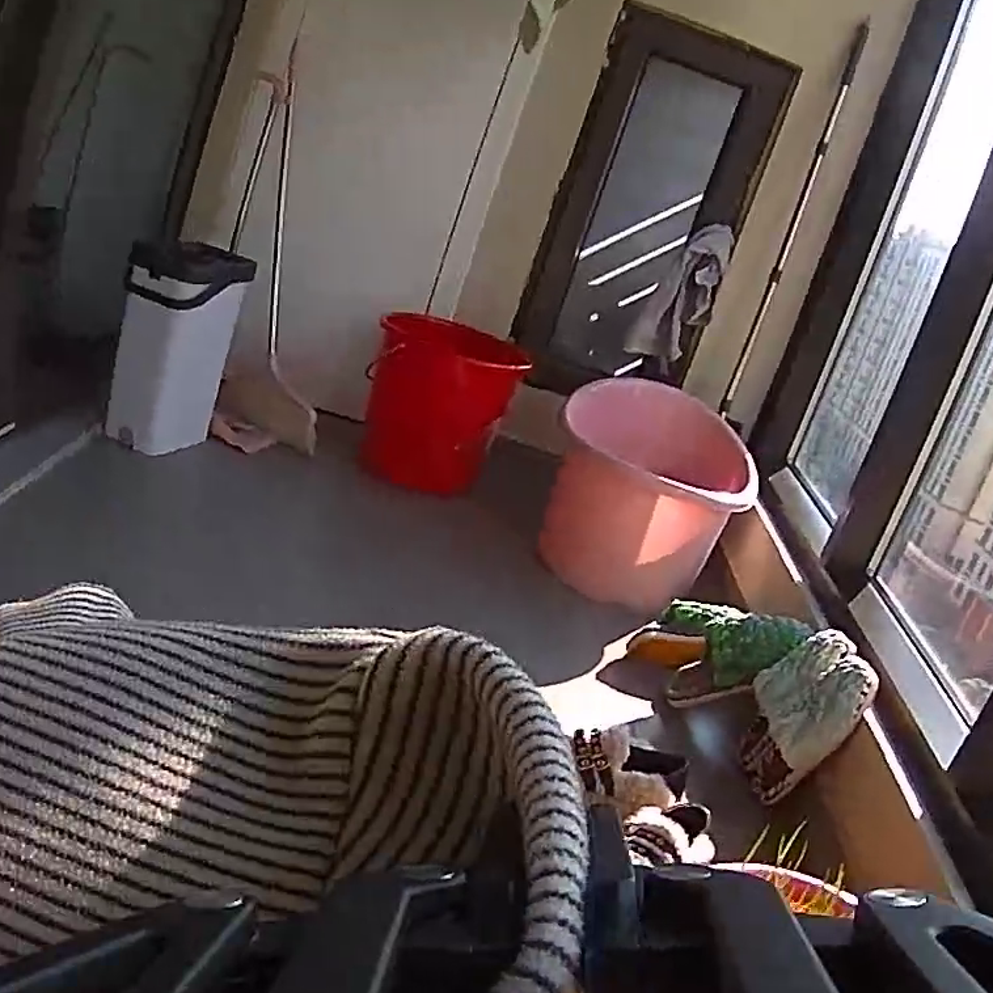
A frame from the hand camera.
Toward the pink tub at [651, 485], the white bin at [185, 296] must move in the image in this vertical direction: down.
To reach the red bucket at [440, 379], the pink tub at [651, 485] would have to move horizontally in the image, toward the left.
To place the white bin at [185, 296] at the pink tub at [651, 485], the robot would have to move it horizontally to the right in the image.
